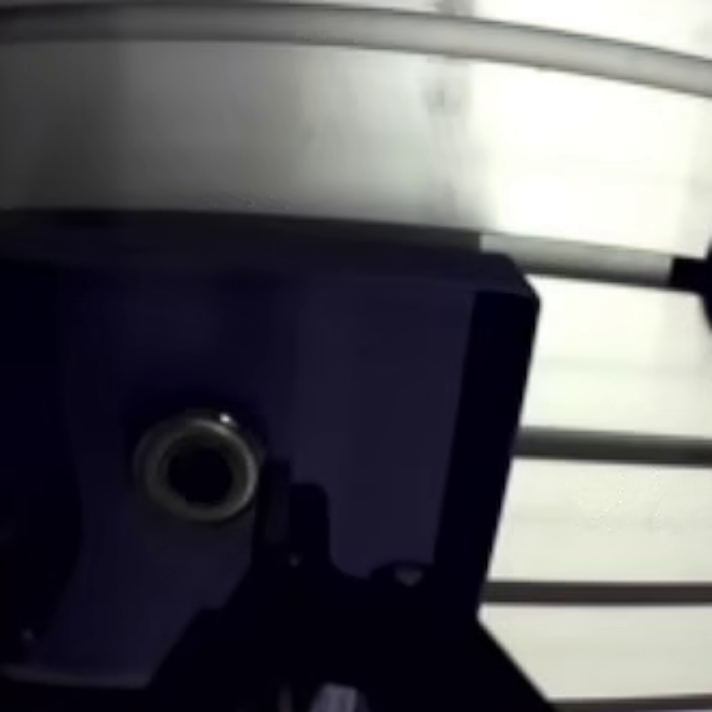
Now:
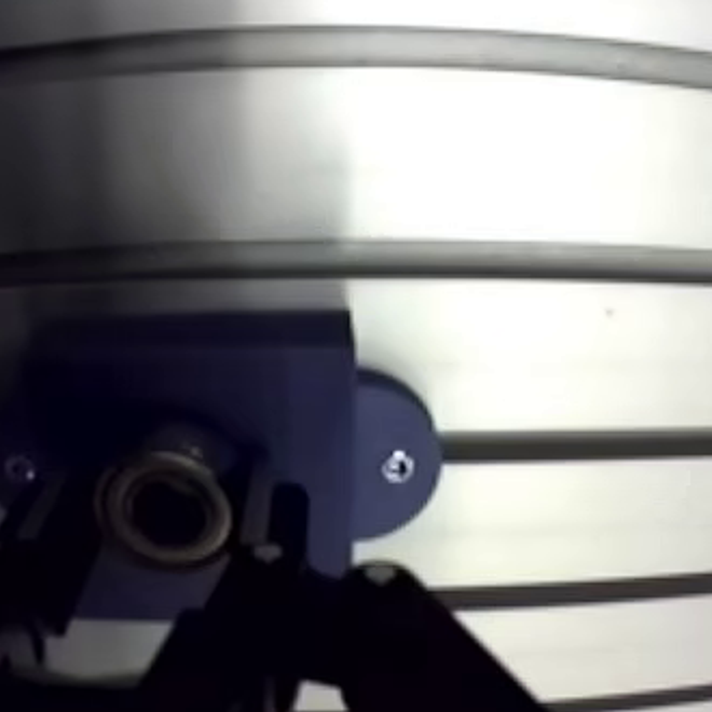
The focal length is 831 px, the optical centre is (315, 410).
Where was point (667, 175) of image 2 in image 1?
out of view
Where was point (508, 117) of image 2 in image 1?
out of view
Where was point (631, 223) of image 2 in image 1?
out of view
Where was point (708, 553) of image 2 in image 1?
out of view
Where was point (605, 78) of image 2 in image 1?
out of view
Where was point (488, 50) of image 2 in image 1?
out of view
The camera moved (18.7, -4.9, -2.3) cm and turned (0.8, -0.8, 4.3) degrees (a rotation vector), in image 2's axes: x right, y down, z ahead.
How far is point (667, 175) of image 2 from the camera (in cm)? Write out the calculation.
In image 1: out of view, so can't triangulate
Depth ≈ 18.2 cm
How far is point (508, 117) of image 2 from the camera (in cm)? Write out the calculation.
In image 1: out of view, so can't triangulate
Depth ≈ 17.7 cm
